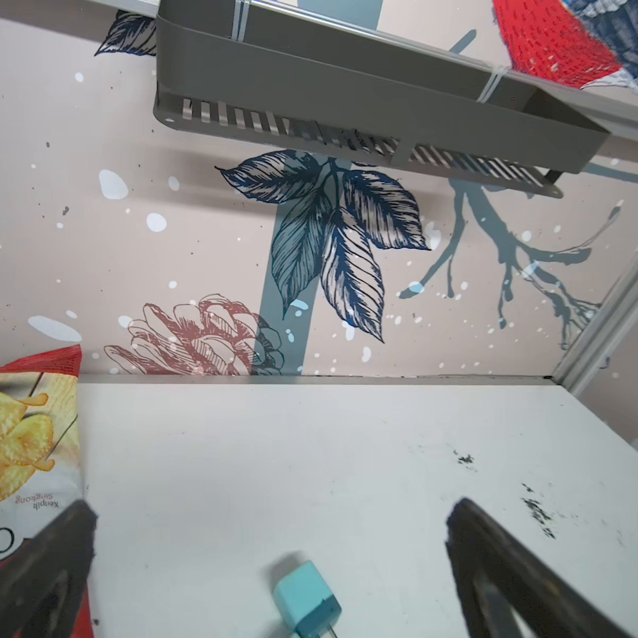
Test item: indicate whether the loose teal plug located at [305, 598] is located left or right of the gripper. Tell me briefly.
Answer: Measured against the claw, the loose teal plug located at [305, 598] lies right.
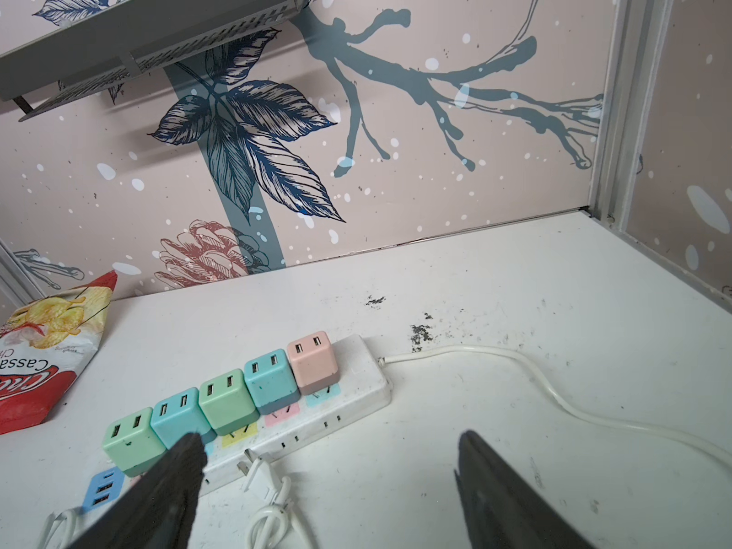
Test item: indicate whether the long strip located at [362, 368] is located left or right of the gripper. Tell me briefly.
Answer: Measured against the claw, the long strip located at [362, 368] lies right.
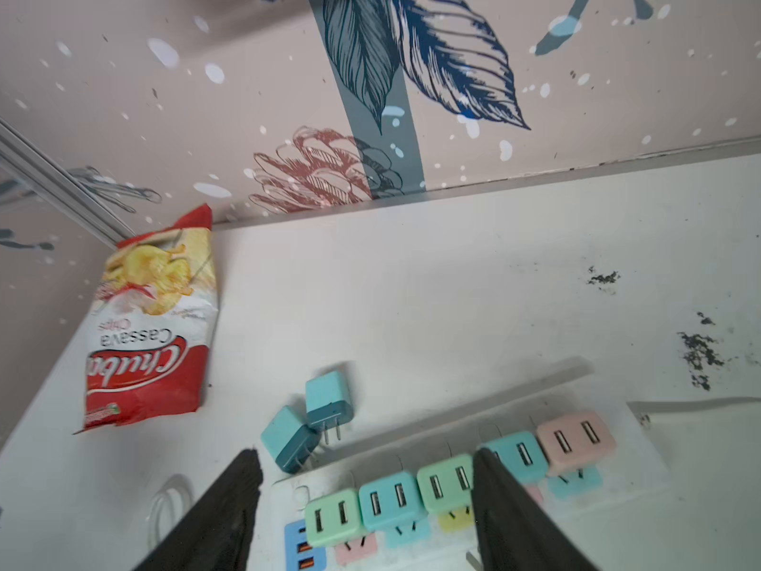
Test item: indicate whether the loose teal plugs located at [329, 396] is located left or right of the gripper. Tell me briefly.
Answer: Measured against the claw, the loose teal plugs located at [329, 396] lies left.
